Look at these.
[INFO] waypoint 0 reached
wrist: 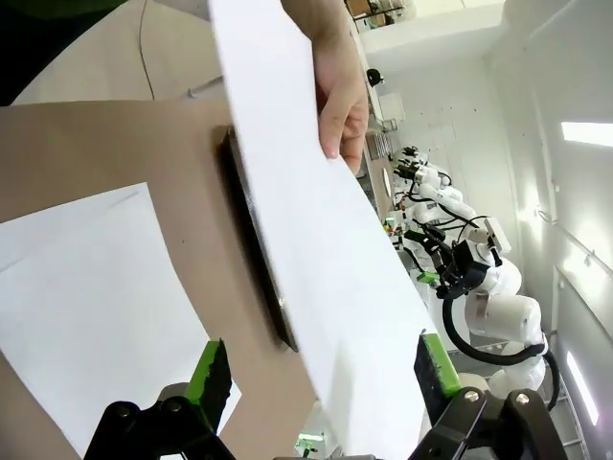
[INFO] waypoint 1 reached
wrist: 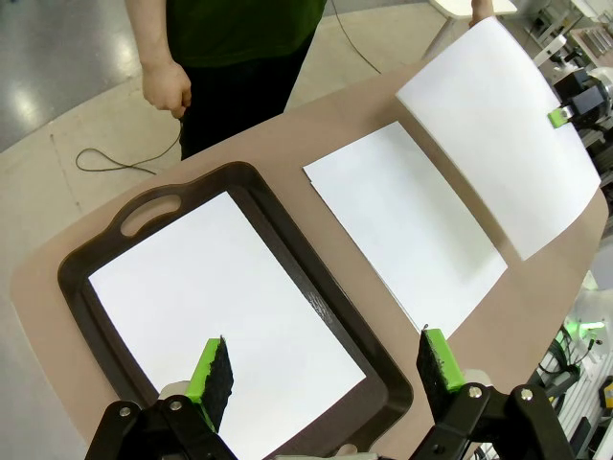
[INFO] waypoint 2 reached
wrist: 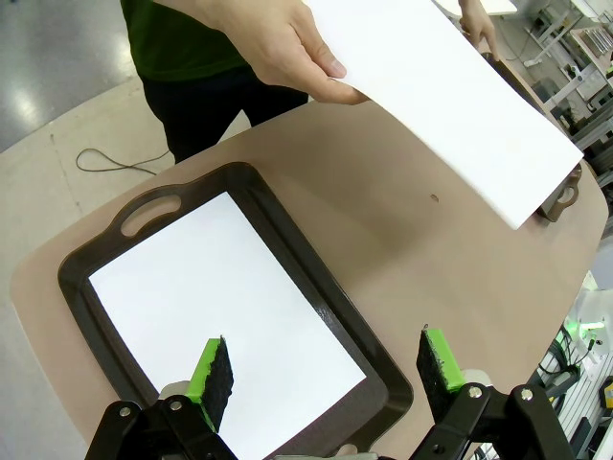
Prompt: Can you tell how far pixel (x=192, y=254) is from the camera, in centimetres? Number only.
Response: 40.3

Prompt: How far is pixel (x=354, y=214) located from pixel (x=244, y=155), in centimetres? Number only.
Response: 17.4

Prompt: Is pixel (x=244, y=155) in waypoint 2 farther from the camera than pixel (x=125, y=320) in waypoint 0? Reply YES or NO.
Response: YES

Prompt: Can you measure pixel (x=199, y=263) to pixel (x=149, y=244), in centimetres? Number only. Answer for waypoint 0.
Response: 8.6

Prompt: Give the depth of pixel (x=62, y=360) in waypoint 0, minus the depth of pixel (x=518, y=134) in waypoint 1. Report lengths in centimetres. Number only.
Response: -18.3

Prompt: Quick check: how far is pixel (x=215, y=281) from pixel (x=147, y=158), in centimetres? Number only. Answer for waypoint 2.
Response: 115.9

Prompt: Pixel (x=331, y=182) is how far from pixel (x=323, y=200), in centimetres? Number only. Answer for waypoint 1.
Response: 3.3

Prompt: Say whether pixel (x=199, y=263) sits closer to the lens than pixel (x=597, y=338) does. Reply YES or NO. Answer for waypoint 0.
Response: YES

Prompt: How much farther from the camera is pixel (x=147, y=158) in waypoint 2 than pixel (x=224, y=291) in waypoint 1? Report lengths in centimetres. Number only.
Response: 94.2

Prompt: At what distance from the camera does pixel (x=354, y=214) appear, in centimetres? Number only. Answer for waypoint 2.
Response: 48.4

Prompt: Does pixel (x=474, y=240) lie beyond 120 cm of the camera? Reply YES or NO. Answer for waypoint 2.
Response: NO

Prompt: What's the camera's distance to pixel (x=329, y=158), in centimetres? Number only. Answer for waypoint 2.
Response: 50.2

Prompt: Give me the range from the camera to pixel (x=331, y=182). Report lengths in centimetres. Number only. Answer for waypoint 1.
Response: 49.0

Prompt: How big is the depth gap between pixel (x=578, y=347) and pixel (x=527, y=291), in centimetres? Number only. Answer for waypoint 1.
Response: 15.1

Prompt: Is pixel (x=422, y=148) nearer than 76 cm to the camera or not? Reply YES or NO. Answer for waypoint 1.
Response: YES

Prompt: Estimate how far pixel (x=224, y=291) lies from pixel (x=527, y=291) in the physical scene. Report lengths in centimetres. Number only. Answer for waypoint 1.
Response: 50.9

